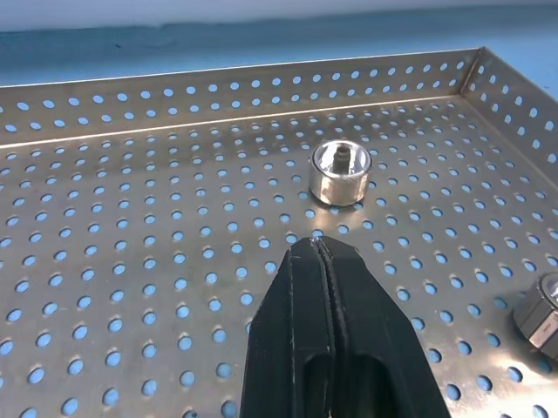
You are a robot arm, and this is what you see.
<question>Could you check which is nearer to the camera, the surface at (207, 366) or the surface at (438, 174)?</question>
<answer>the surface at (207, 366)</answer>
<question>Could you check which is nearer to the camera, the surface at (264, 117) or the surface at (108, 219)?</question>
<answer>the surface at (108, 219)</answer>
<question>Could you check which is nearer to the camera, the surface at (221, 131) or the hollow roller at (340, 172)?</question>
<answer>the hollow roller at (340, 172)</answer>
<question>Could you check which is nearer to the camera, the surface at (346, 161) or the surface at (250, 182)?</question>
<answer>the surface at (346, 161)</answer>
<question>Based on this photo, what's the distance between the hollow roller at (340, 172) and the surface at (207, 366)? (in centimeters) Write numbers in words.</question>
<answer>thirteen centimetres</answer>
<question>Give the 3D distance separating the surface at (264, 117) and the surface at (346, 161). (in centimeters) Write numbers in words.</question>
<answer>ten centimetres</answer>
